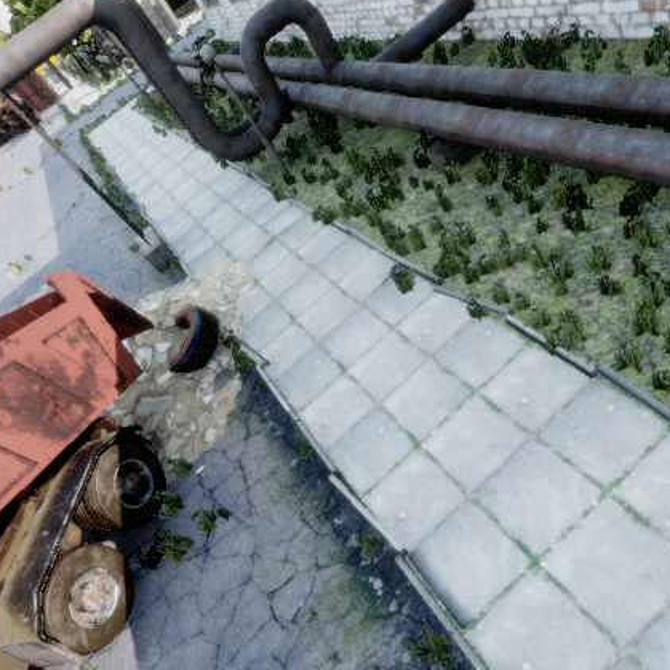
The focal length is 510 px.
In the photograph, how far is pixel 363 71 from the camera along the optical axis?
41.3 ft

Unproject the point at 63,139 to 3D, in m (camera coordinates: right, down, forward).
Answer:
(-18.57, -13.32, 37.57)

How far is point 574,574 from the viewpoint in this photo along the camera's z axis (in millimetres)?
4528

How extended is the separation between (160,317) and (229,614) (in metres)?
6.00

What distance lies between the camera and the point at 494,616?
4647 mm

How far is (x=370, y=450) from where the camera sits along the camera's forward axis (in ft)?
22.0

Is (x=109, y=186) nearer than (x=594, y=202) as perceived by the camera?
No

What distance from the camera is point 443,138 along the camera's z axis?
31.0 ft

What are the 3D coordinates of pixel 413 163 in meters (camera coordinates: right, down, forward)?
(1.72, -3.63, 11.09)

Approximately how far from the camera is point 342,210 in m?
10.8

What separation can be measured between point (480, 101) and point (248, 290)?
579cm

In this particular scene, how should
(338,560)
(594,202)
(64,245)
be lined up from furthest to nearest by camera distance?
(64,245)
(594,202)
(338,560)

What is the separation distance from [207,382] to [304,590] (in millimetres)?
4617

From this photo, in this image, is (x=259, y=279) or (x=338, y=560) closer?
(x=338, y=560)

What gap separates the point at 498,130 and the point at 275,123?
24.4 feet

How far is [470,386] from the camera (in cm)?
654

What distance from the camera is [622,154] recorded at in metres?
6.17

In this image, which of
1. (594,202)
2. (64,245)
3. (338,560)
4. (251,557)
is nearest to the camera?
(338,560)

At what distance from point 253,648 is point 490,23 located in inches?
560

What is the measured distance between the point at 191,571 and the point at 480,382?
4637 millimetres

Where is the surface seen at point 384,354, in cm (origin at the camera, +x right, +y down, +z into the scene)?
(78, 31, 775)

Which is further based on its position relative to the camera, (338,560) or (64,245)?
(64,245)

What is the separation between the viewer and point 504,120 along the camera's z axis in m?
7.86
